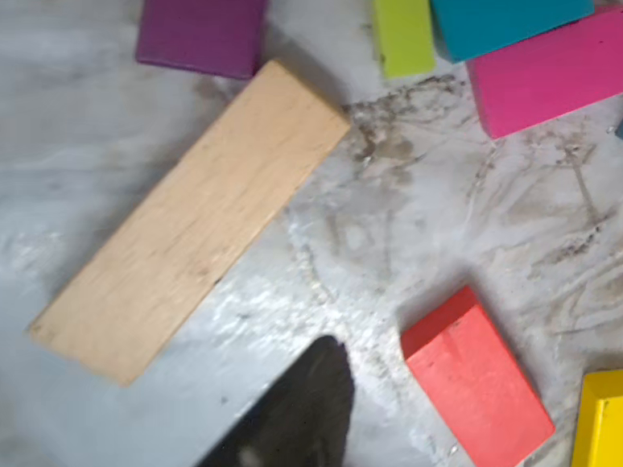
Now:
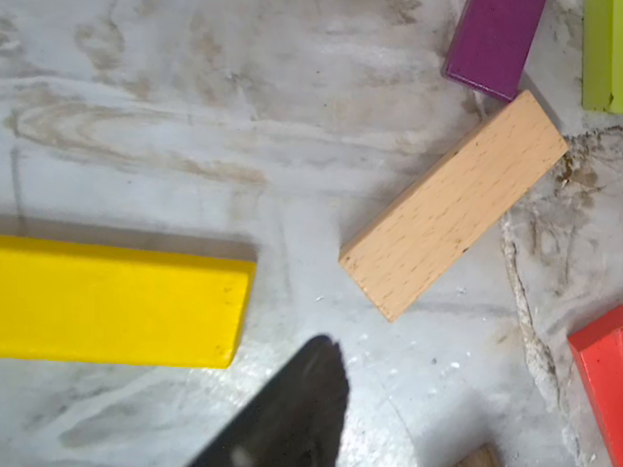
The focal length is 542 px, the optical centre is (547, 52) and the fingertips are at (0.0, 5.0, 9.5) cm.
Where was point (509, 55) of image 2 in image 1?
[233, 17]
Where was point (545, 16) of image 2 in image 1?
out of view
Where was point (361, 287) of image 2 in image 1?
[69, 356]
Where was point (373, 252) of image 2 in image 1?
[76, 312]
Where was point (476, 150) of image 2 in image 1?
[207, 154]
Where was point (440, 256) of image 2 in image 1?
[182, 295]
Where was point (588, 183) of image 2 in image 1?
[401, 156]
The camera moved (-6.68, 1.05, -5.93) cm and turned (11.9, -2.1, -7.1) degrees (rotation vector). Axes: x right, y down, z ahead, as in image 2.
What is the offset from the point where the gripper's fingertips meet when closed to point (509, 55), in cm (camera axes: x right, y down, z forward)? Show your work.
In image 1: (233, 17)
Lens distortion: small
Corrected for the turn = (233, 17) rotated by (-11.9, 2.1, 7.1) degrees = (258, 93)
Shift in x = 258 - 509 = -251 px
Pixels from centre = 258 - 547 = -289 px
Depth = (focal length * move right - pixels from centre * move ahead) / shift = (542 * (-6.68) - (-289) * (-5.93)) / (-251) = (-3620.56 - 1713.77) / (-251) = -5334.33 / (-251) = 21.3 cm
Right of the camera = (x - centre x) * depth / focal length = (509 - 547) * 21.3 / 542 = -1.5 cm
Down from the camera = (y - centre y) * depth / focal length = (55 - 52) * 21.3 / 542 = 0.1 cm
Offset = (right, down, depth) - fingertips = (-1.5, 0.1, 21.3) - (0.0, 5.0, 9.5) = (-1.5, -4.9, 11.8) cm
Between the fingers? no
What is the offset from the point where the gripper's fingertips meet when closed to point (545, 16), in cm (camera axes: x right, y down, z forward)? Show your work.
In image 1: out of view, so can't triangulate
Depth by eye ≈ 23.3 cm
Right of the camera = (x - centre x) * depth / focal length = (545 - 547) * 23.3 / 542 = -0.1 cm
Down from the camera = (y - centre y) * depth / focal length = (16 - 52) * 23.3 / 542 = -1.5 cm
Offset = (right, down, depth) - fingertips = (-0.1, -1.5, 23.3) - (0.0, 5.0, 9.5) = (-0.1, -6.5, 13.8) cm
Between the fingers? no
